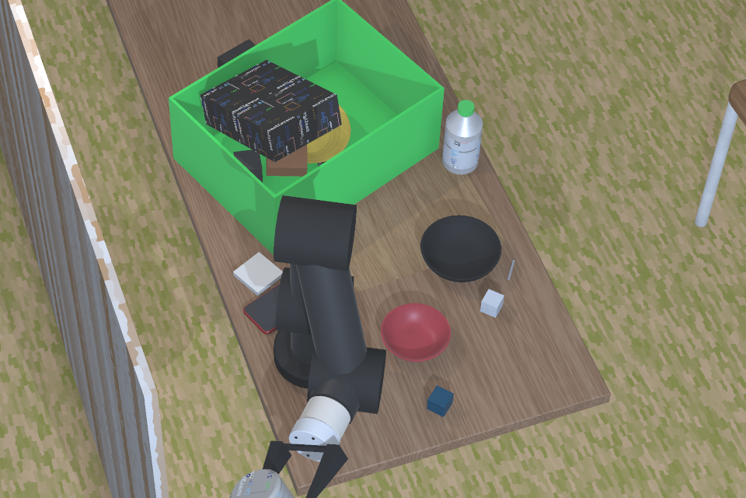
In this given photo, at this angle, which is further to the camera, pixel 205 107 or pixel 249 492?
pixel 205 107

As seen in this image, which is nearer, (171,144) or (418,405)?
(418,405)

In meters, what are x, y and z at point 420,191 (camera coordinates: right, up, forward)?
(0.089, 0.106, 3.432)

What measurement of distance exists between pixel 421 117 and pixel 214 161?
0.39 meters

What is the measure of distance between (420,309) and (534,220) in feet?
3.79

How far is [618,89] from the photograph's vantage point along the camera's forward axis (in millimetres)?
4604

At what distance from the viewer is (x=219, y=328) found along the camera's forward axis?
4130 mm

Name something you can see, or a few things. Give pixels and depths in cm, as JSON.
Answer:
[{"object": "bowl", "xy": [460, 248], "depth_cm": 335.0}]

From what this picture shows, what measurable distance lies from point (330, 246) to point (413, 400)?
1.375ft

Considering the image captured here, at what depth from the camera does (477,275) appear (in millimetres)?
3303

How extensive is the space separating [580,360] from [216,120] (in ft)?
2.58

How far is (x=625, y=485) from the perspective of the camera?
392.3cm

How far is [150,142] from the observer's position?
175.14 inches

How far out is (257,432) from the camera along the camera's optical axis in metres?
3.97

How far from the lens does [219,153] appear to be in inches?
129.07

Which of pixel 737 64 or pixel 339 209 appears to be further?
pixel 737 64

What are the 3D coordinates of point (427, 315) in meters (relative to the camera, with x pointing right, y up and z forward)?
(0.096, -0.117, 3.241)

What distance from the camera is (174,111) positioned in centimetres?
333.7
